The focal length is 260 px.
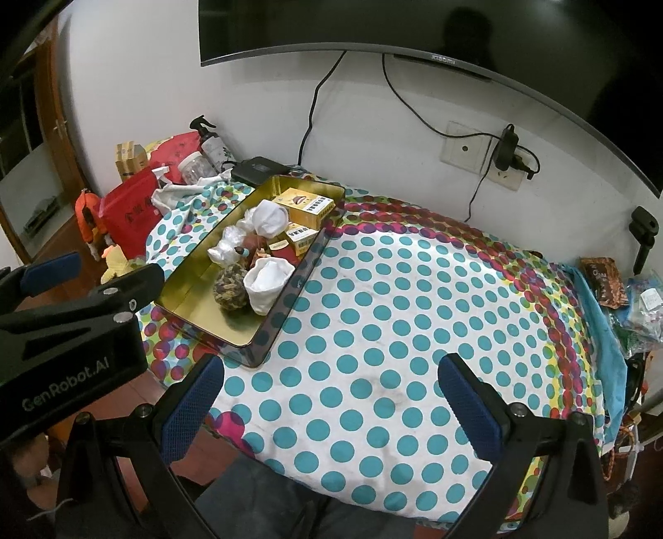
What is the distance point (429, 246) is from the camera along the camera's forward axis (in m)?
0.43

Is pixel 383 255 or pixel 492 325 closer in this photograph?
pixel 492 325

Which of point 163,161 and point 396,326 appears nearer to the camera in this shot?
point 396,326

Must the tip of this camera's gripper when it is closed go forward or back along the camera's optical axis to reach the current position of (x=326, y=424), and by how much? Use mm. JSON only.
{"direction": "forward", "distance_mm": 107}

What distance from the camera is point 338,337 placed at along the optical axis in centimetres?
30.6

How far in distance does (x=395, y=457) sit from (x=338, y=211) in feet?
1.19

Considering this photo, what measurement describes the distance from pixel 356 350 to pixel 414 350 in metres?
0.07

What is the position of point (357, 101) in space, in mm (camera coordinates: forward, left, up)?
(403, -52, 347)

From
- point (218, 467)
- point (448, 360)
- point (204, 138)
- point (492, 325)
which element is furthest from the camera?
point (218, 467)

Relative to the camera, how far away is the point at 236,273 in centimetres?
29.5

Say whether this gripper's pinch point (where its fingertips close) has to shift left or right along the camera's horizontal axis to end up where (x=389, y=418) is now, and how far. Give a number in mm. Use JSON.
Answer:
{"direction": "right", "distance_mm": 62}

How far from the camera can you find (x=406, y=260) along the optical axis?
1.308 feet

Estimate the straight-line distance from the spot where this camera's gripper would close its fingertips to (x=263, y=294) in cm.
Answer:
15.8

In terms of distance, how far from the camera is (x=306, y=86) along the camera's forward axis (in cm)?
41.3

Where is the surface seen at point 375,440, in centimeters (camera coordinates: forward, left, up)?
(22.5, -4.6, -16.5)

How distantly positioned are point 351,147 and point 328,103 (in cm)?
10.9

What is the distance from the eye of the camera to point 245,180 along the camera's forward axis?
0.52 m

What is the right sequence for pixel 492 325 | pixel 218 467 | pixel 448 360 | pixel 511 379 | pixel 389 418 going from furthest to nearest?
pixel 218 467 > pixel 492 325 > pixel 511 379 > pixel 389 418 > pixel 448 360

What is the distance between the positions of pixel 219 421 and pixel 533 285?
55.1 cm

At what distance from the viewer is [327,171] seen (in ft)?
1.79

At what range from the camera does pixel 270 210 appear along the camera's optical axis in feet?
1.11

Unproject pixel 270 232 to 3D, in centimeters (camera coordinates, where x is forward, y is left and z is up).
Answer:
(34.7, 8.5, 6.8)

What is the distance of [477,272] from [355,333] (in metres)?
0.25

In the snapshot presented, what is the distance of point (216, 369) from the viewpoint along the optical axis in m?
0.10

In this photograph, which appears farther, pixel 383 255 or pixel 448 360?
pixel 383 255

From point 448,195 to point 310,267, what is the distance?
0.33 metres

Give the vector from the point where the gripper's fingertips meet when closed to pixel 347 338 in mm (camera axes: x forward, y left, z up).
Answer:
(178, -18, -33)
